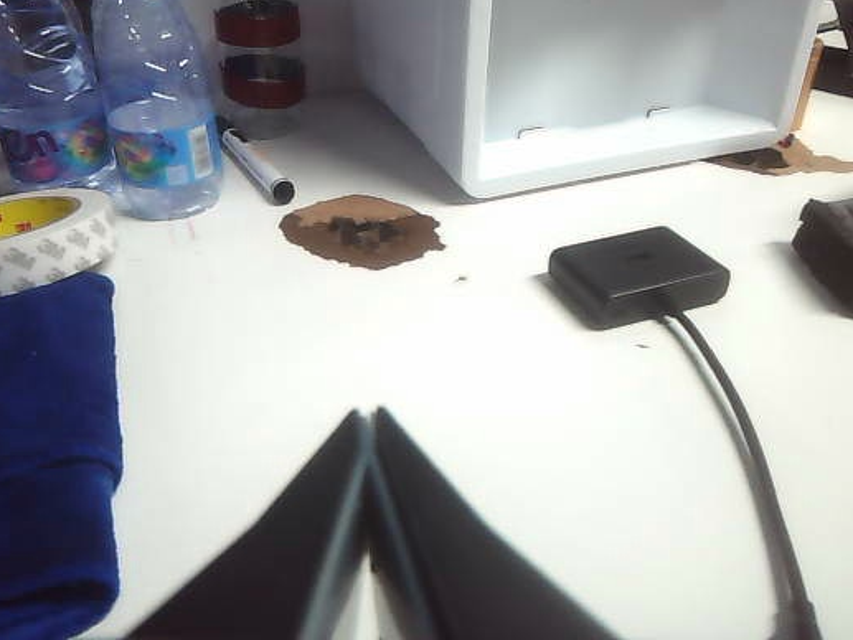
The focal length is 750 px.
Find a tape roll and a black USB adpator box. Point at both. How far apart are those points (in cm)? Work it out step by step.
Tape roll: at (7, 244), depth ~ 37.6 cm
Black USB adpator box: at (640, 276), depth ~ 36.8 cm
Difference across the image ~ 31.4 cm
Depth difference = 37.6 - 36.8 = 0.8 cm
Total distance = sqrt(difference across the image**2 + depth difference**2) = sqrt(31.4**2 + 0.8**2) = 31.4 cm
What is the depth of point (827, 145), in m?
0.55
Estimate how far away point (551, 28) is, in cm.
48.6
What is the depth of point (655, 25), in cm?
50.6
